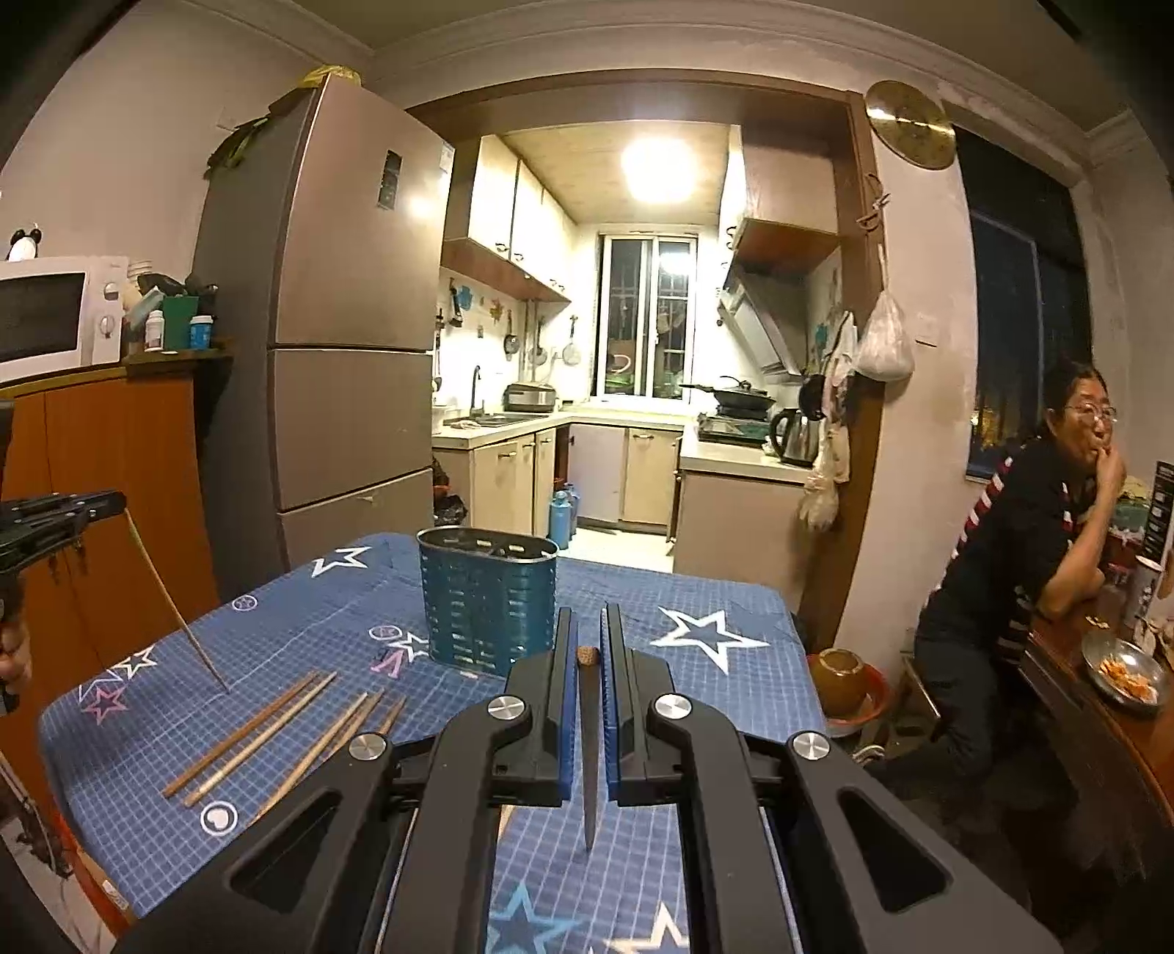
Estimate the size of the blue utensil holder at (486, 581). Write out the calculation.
Real size ≈ 15.4 cm
Opposite edges: (483, 671), (487, 531)
Size in pixels = sqrt((487 - 483)^2 + (671 - 531)^2) = 140 px
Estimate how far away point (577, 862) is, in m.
0.235
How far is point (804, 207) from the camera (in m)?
1.213
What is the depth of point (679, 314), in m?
3.287
